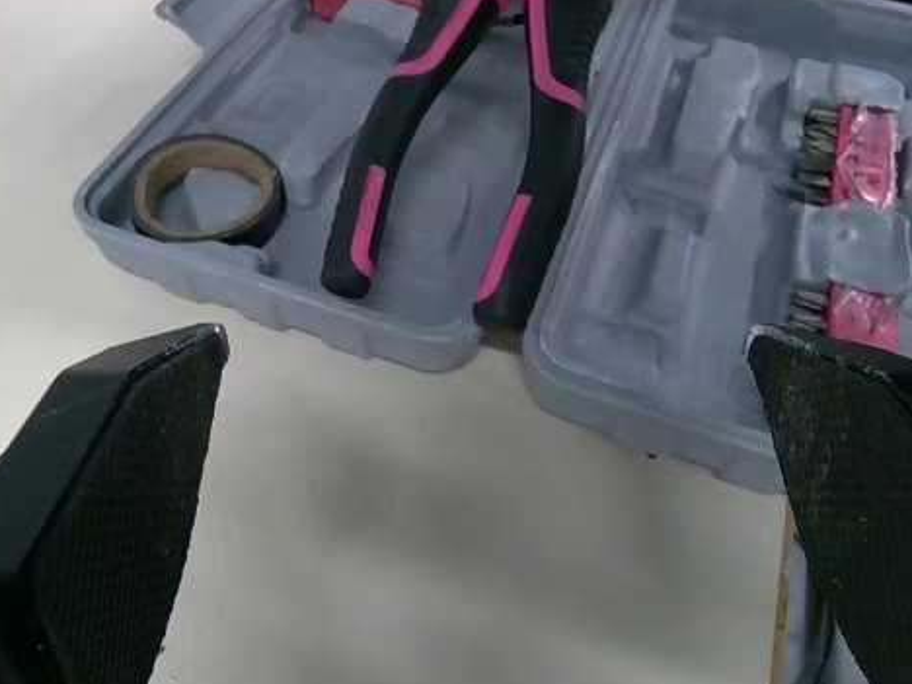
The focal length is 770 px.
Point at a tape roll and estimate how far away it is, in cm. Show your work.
Position in the image: (162, 170)
Endpoints: (131, 185), (283, 193)
Size in pixels = sqrt((283 - 131)^2 + (193 - 185)^2) = 152 px
Real size: about 4.5 cm
Distance from the camera = focal length * real size / size in pixels = 770 * 4.5 / 152 = 22.8 cm
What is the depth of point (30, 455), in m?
0.066
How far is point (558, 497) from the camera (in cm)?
17.9
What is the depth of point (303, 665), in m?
0.155
